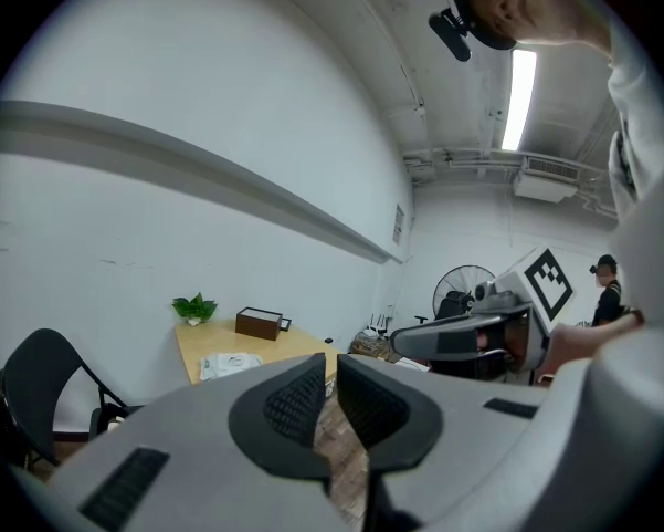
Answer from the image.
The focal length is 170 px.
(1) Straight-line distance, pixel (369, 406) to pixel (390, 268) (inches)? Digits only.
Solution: 109.7
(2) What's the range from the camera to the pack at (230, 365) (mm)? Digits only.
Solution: 427
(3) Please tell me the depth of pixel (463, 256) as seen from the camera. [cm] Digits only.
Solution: 241.3
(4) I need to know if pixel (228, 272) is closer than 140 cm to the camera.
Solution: yes
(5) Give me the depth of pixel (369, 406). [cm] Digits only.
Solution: 6.7
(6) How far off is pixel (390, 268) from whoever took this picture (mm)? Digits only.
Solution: 2683
